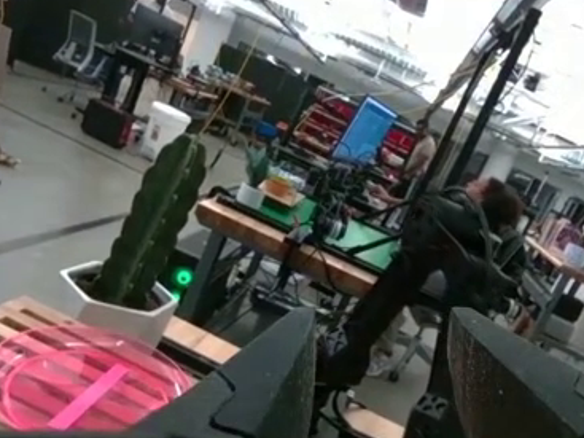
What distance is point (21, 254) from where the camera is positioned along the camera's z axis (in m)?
2.94

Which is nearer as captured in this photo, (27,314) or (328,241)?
(27,314)

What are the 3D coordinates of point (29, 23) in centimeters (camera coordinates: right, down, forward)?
(-281.5, -210.9, 592.4)

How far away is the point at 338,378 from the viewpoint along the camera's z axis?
0.72 m

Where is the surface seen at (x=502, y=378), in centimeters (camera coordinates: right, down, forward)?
(3.2, 2.4, 7.5)

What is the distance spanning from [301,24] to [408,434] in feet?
17.97

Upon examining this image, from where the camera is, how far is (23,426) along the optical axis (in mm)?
358

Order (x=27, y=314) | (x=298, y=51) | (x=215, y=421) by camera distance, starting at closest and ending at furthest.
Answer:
(x=215, y=421)
(x=27, y=314)
(x=298, y=51)

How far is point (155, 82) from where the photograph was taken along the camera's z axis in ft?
19.22

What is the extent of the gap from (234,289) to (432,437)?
2.37 m

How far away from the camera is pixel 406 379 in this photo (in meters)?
3.27

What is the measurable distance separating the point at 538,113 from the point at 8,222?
468.8cm

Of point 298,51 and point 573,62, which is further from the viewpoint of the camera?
point 298,51

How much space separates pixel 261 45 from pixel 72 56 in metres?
2.06

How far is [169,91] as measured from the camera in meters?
5.84

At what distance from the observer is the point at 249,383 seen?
0.229ft

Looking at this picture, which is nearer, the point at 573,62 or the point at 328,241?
the point at 328,241

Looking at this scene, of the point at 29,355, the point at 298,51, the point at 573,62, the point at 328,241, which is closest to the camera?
the point at 29,355

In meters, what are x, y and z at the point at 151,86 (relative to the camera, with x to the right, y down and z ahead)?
(-1.512, -1.440, 5.871)

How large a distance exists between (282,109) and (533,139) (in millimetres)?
2673

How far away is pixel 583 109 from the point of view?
487.5cm

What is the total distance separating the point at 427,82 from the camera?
5.25 metres

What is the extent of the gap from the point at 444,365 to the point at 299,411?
1.675ft
